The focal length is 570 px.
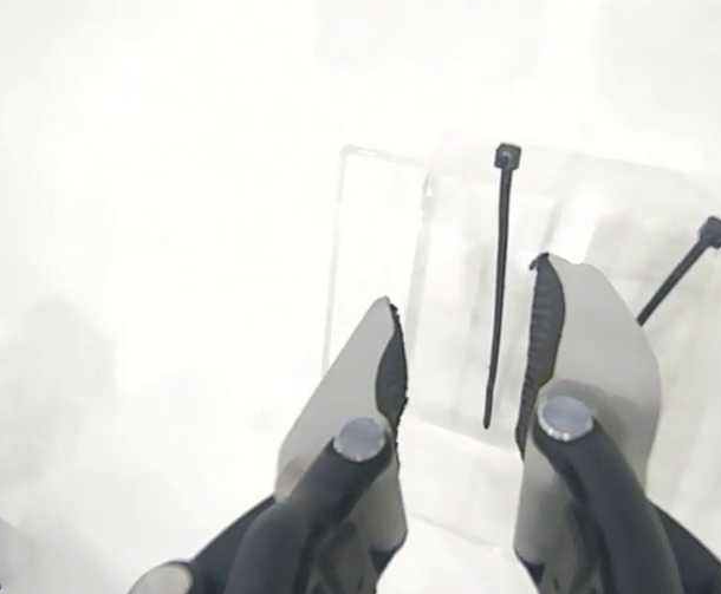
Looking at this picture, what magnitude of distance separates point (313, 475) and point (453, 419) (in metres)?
0.093

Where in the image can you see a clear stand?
[381,234]

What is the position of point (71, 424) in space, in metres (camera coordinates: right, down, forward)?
(-0.137, 0.065, 0.294)

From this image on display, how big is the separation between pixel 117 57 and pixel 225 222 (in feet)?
0.232

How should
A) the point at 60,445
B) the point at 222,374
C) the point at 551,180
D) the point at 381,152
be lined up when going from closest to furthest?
the point at 551,180 → the point at 381,152 → the point at 222,374 → the point at 60,445

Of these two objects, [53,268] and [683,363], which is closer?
[683,363]

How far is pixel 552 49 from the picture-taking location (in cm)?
12.7

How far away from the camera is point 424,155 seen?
15.3 cm

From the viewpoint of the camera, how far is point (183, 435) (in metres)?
0.247

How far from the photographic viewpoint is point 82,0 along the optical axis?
0.216 m

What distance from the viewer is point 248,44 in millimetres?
179

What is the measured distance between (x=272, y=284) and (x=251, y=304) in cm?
1.4

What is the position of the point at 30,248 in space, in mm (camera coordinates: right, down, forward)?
(-142, -20, 274)

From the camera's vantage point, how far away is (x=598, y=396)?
75mm

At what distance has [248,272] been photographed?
203 mm

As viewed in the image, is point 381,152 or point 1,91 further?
point 1,91

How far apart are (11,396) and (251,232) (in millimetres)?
199

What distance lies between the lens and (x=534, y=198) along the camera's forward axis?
0.451ft
